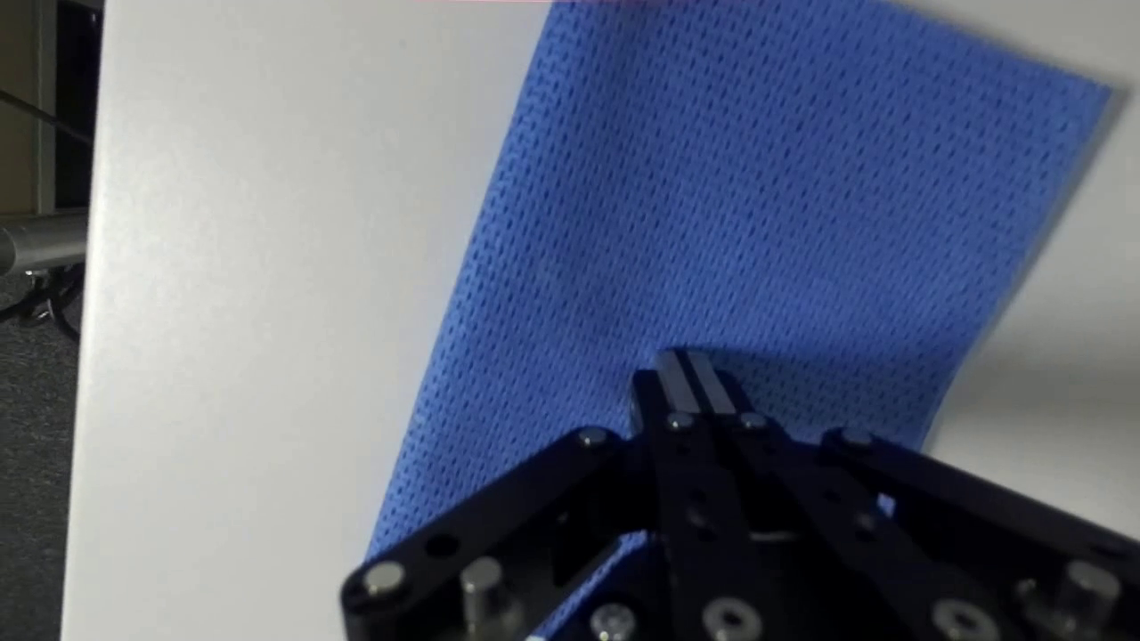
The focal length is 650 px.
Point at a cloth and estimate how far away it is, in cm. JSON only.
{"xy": [758, 206], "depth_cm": 16.3}
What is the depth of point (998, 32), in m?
0.163
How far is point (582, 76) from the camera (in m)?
0.155
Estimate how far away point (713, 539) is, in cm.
9.1
